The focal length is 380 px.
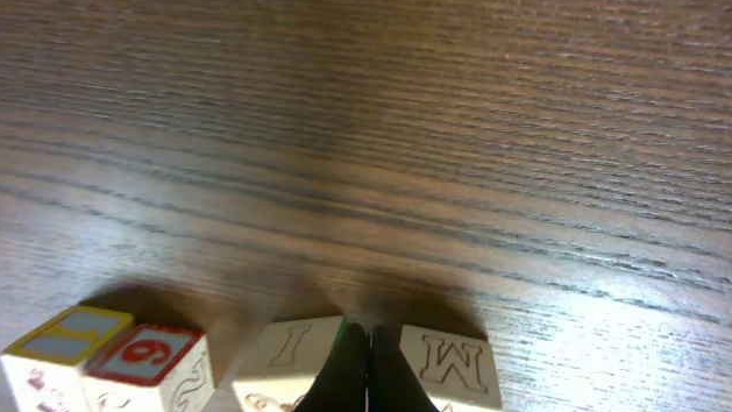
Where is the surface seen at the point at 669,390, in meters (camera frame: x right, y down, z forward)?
(0.100, 0.061, 0.124)

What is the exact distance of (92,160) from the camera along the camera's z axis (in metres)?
0.136

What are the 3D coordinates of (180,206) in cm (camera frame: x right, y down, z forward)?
(-6.7, 0.0, 13.5)

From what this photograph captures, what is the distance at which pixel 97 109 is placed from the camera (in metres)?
0.129

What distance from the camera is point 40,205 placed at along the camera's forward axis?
14.7 cm

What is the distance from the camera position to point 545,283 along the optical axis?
120 mm

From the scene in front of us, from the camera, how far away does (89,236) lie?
147 millimetres

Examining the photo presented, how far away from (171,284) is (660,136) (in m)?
0.170

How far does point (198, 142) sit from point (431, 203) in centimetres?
8.0

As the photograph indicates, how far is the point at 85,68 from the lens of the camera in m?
0.125

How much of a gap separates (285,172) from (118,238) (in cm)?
7.6

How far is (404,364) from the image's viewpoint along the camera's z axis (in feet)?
0.234

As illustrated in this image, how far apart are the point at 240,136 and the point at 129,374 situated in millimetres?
91

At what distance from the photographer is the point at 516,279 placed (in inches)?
4.78

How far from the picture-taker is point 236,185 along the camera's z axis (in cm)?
12.9

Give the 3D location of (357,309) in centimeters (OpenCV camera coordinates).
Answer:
(-0.3, 3.7, 13.6)

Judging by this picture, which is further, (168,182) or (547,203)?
(168,182)

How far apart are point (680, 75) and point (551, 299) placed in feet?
0.236

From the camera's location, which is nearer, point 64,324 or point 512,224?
point 512,224

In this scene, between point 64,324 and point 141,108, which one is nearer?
point 141,108
